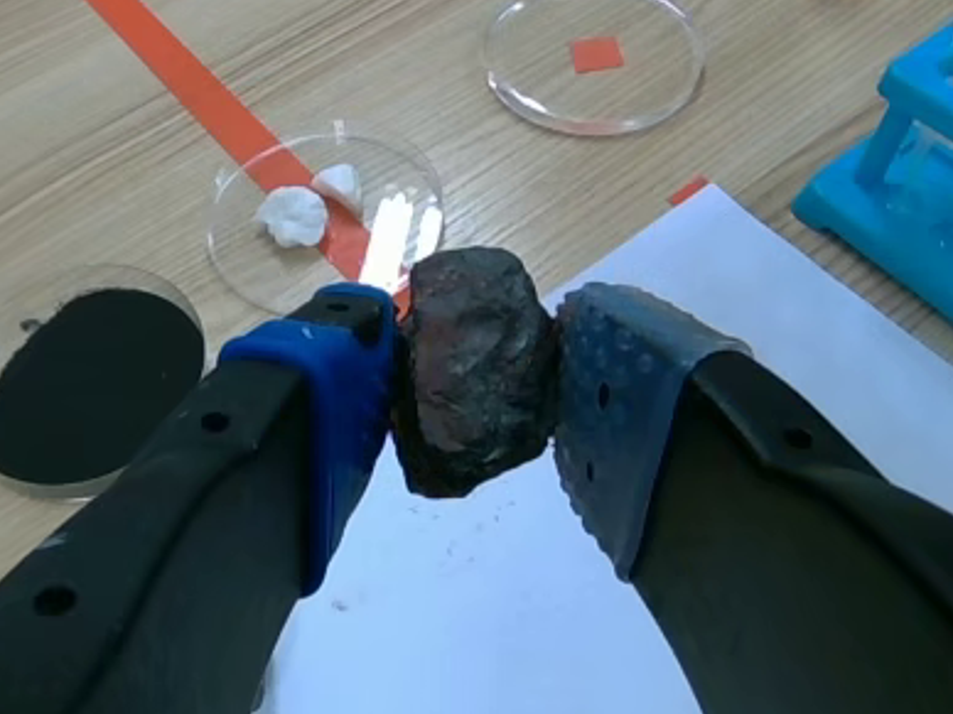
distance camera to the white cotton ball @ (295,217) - 0.353 meters
